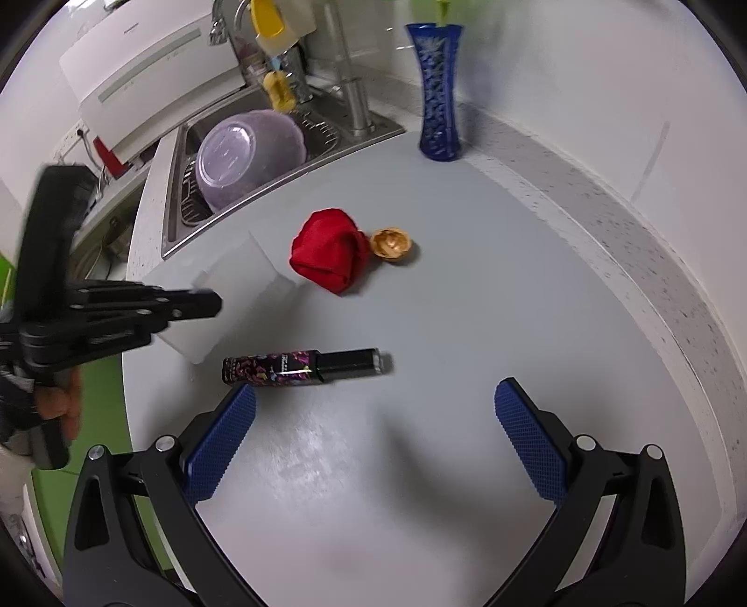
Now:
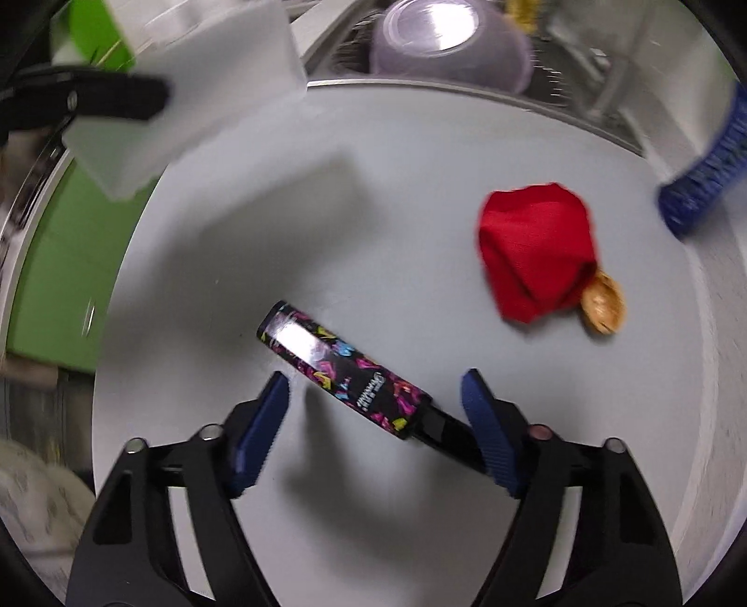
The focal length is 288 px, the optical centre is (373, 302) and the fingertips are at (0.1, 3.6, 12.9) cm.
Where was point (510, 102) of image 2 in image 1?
[297, 175]
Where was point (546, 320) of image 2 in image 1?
[366, 277]
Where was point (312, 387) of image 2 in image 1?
[263, 386]
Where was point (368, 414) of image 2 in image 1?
[291, 377]
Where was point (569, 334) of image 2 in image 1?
[385, 274]
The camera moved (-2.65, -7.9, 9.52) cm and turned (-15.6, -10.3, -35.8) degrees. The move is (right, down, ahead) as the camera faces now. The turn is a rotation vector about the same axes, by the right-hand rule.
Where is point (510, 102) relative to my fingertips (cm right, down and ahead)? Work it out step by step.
Same point in image 1: (297, 175)
Lens distortion: too large to triangulate
Estimated depth ≈ 19.1 cm
Right of the camera ≈ 12.4 cm
Down from the camera ≈ -18.1 cm
Offset = (right, down, depth) - fingertips = (12.4, -18.1, 19.1) - (0.1, 3.6, 12.9) = (12.3, -21.7, 6.2) cm
Would closing now pinch that exact spot? no
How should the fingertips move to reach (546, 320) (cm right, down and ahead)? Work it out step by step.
Same point in image 1: (366, 277)
Lens distortion: noticeable, but triangulation still works here
Corrected for the turn = (366, 277) rotated by (15.6, 10.3, 35.8) degrees = (459, 215)
Shift in y = 215 - 320 = -105 px
Pixels from centre = 215 - 302 = -87 px
Depth = (focal length * move down - pixels from centre * move ahead) / shift = (288 * (-7.9) - (-87) * 9.52) / (-105) = (-2275.2 - (-828.24)) / (-105) = -1446.96 / (-105) = 13.8 cm
Right of the camera ≈ 9.6 cm
Down from the camera ≈ 1.0 cm
Offset = (right, down, depth) - fingertips = (9.6, 1.0, 13.8) - (0.1, 3.6, 12.9) = (9.5, -2.6, 0.9) cm
Would closing now pinch that exact spot? no
